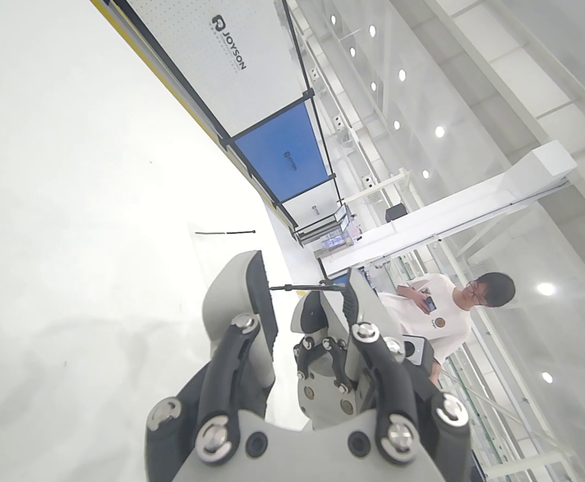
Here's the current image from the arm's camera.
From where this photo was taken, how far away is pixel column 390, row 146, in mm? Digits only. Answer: 4996
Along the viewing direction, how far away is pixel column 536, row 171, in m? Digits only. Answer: 2.465
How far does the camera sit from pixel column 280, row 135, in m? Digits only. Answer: 2.213
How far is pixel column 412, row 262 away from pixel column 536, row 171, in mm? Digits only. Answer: 2320
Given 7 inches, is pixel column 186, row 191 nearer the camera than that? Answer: No
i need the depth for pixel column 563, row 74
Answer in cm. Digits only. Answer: 270.4
